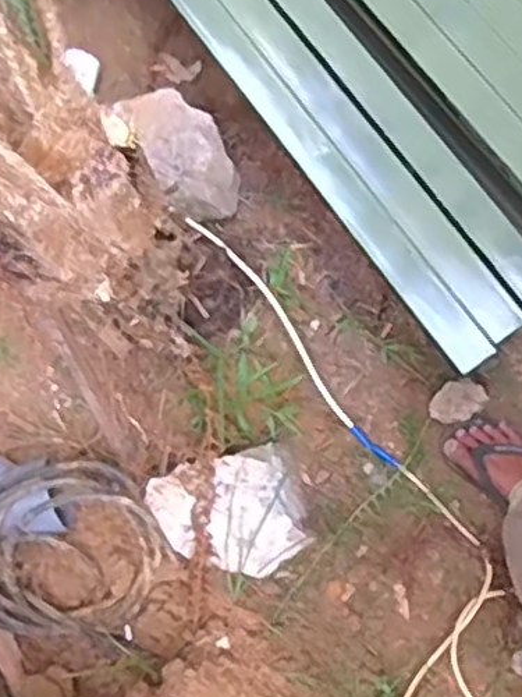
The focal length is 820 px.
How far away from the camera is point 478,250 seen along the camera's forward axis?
1.106 m

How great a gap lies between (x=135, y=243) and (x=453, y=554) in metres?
0.725

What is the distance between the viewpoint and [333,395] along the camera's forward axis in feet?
4.404

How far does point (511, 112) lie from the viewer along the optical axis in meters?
1.138

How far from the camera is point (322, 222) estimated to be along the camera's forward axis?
143.2 centimetres

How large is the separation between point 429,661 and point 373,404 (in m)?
0.405

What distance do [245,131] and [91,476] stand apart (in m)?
0.660

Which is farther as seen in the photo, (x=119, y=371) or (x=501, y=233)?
(x=119, y=371)

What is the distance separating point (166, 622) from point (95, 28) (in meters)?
1.109

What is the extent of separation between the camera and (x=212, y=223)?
1.385 meters

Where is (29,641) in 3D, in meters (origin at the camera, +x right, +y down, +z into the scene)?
(-0.368, 0.469, 1.341)

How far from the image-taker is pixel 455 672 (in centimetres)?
121.8

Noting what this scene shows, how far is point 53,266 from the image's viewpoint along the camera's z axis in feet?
2.716

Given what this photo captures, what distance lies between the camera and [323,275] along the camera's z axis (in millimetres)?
1399

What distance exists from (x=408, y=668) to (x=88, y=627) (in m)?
0.501

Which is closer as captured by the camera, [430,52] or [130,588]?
[430,52]

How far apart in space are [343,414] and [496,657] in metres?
0.439

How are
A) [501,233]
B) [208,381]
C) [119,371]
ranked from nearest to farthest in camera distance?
[501,233], [208,381], [119,371]

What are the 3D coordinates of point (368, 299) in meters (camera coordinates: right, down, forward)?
(0.183, -0.084, 1.391)

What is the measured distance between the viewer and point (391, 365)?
135.7cm

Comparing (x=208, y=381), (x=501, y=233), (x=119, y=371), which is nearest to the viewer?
(x=501, y=233)

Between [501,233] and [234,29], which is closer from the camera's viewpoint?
[501,233]

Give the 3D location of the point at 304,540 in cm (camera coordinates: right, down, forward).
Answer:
(6.7, 29.3, 125.5)
